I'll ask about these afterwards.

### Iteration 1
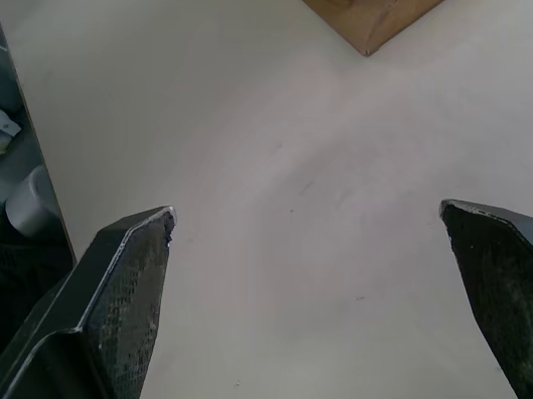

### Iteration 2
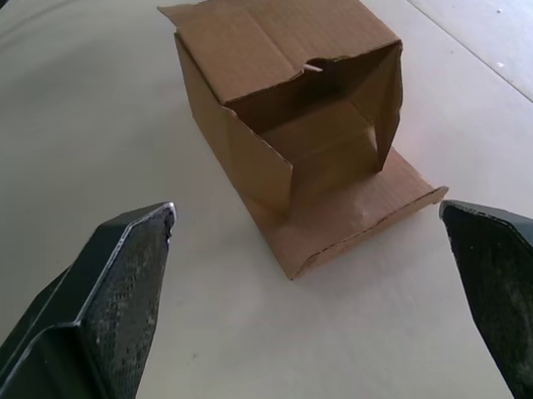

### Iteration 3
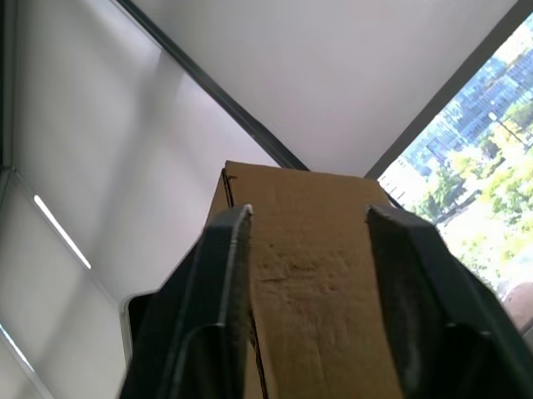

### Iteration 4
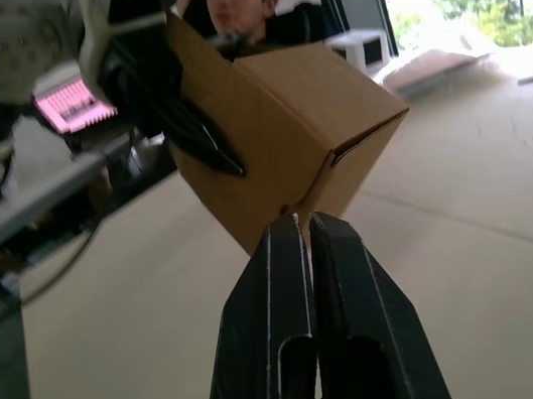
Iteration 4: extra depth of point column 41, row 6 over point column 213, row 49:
4.3 centimetres
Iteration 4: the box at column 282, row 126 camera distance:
16.0 centimetres
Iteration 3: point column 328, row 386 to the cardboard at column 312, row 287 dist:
2.7 centimetres
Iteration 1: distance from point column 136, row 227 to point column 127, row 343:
2.2 centimetres
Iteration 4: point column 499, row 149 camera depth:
35.4 centimetres
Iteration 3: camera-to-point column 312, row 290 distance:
11.2 centimetres
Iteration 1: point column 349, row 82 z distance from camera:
16.9 centimetres
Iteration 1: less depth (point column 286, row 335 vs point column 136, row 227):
point column 136, row 227
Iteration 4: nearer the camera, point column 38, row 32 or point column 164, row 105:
point column 164, row 105
